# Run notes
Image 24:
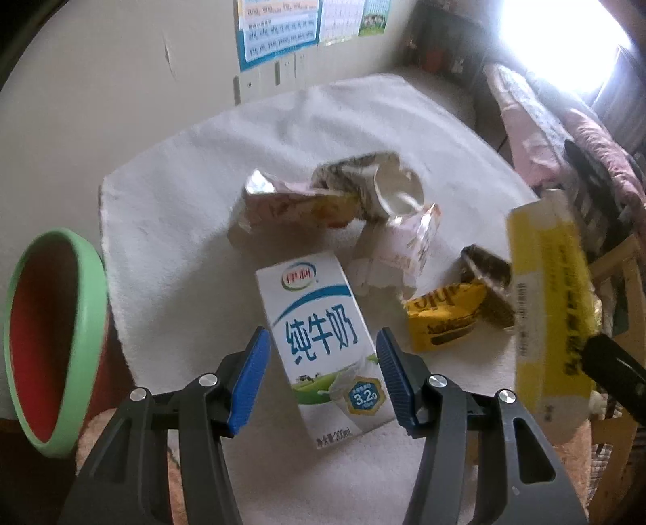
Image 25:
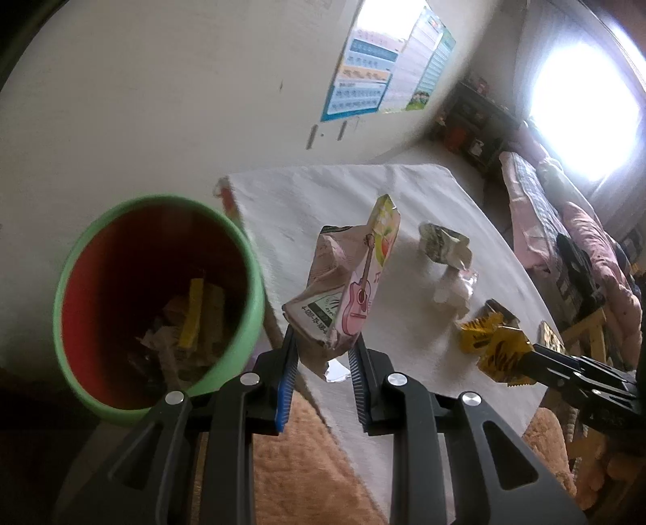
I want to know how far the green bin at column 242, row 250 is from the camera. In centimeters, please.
~22.3 cm
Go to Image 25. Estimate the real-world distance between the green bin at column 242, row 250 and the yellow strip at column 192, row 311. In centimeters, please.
~12.2 cm
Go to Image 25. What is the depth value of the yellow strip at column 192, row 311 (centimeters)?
~27.5 cm
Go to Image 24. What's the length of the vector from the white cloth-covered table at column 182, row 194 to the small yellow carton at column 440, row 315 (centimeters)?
~24.6 cm
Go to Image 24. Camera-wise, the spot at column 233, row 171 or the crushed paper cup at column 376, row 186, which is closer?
The crushed paper cup at column 376, row 186
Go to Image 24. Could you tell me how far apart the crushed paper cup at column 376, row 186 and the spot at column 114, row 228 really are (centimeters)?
~24.8 cm
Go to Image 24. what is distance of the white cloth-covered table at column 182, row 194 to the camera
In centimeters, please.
~20.4 cm
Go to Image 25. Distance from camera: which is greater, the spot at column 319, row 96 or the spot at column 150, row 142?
The spot at column 319, row 96
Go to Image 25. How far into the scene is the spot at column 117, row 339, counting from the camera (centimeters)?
~25.2 cm
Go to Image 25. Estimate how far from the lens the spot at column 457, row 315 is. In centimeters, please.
~29.3 cm
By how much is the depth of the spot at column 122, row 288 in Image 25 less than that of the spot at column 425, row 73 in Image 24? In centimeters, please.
119.8 cm
